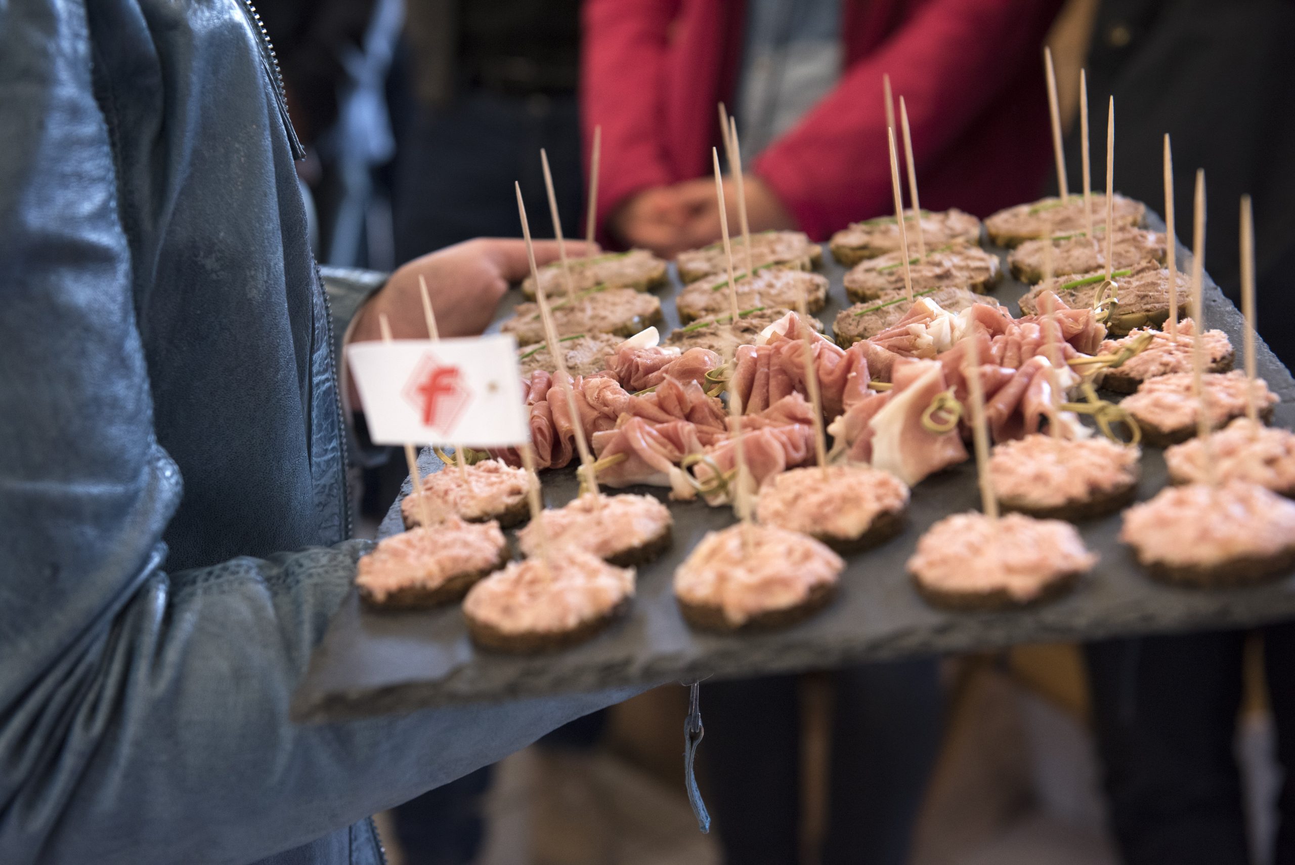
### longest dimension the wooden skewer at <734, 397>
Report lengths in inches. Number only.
4.4

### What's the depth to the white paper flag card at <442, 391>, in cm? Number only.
47.9

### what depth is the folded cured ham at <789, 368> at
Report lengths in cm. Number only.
56.0

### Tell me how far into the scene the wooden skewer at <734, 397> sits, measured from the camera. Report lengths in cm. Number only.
49.8

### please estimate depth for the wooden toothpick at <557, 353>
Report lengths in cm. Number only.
50.3

